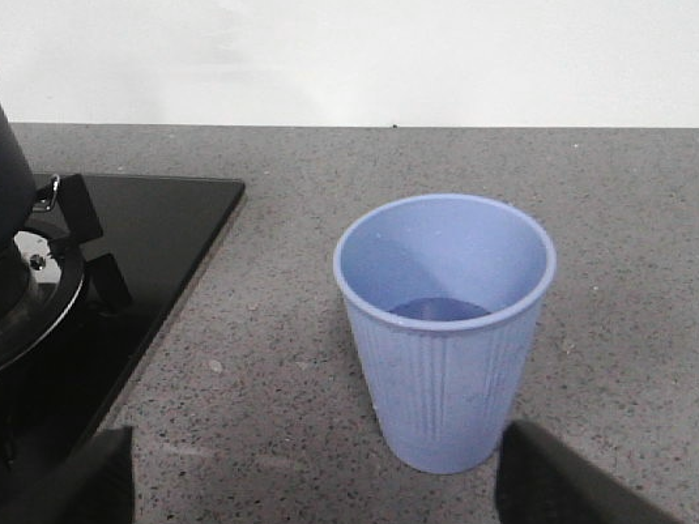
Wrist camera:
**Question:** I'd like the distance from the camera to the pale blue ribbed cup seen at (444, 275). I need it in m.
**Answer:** 0.291 m

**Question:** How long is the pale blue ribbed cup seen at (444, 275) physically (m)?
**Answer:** 0.117 m

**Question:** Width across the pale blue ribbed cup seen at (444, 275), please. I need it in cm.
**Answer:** 7.6 cm

